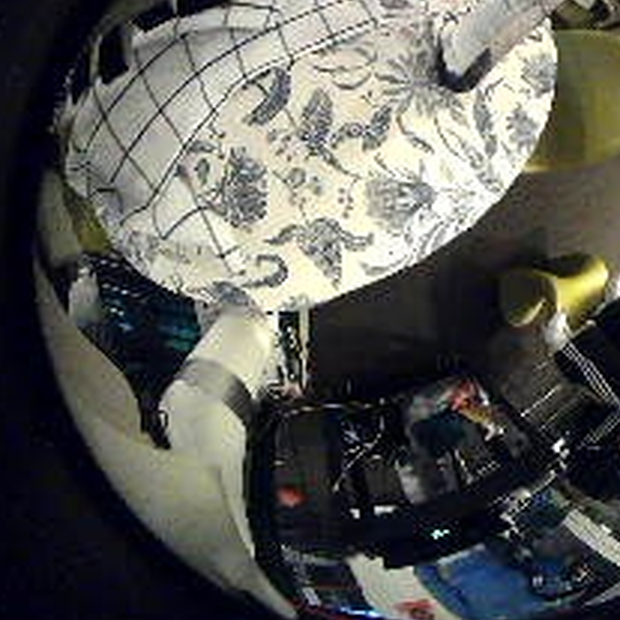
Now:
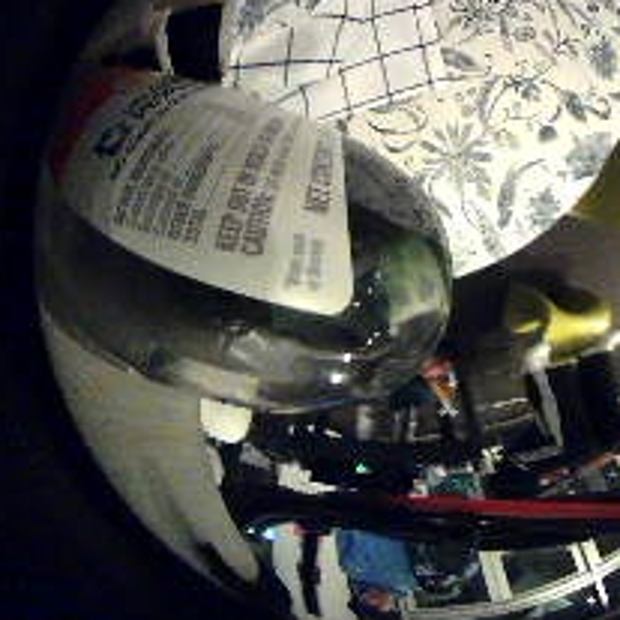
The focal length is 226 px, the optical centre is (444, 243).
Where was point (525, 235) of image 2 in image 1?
[516, 159]
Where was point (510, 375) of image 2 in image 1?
[537, 368]
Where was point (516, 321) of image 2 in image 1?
[519, 314]
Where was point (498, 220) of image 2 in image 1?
[484, 147]
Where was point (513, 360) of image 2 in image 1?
[532, 351]
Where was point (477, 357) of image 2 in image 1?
[495, 366]
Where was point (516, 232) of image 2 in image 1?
[506, 157]
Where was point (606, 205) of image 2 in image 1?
[562, 145]
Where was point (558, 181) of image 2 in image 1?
[524, 98]
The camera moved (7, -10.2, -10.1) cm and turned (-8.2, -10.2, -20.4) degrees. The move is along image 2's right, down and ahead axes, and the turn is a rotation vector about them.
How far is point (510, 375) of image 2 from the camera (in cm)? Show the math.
Same point in image 1: (537, 368)
Lens distortion: too large to triangulate
Estimated depth ≈ 191.8 cm
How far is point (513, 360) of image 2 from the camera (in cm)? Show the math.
Same point in image 1: (532, 351)
Lens distortion: too large to triangulate
Estimated depth ≈ 180.9 cm
